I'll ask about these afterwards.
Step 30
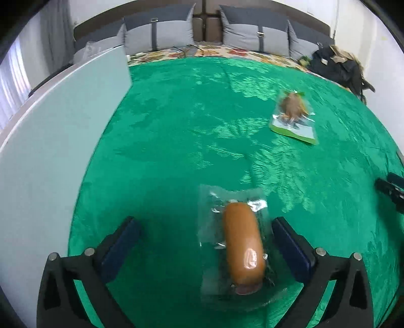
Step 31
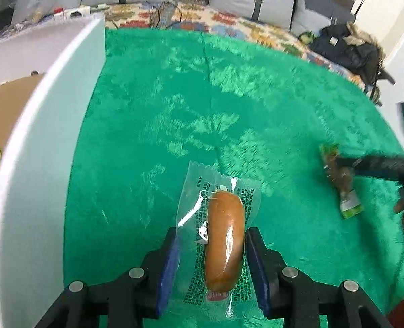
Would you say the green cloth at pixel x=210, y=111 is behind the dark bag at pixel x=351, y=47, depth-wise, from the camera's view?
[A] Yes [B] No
[B]
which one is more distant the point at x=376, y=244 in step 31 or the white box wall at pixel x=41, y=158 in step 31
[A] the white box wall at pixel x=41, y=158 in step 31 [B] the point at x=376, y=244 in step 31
[B]
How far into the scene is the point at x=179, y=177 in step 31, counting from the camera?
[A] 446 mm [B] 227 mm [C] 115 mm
[B]
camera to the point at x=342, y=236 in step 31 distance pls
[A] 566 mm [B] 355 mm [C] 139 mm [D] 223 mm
[D]
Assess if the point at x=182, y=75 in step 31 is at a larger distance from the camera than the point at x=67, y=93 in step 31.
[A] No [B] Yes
[B]
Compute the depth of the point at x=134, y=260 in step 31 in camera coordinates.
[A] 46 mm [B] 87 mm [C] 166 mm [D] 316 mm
[C]
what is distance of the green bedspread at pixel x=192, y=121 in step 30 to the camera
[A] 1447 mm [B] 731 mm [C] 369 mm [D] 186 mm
[D]
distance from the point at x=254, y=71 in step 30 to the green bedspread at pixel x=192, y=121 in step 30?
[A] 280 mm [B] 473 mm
[A]
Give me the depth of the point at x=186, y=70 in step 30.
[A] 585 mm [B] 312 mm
[B]
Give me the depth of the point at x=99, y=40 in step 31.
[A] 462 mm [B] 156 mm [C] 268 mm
[C]
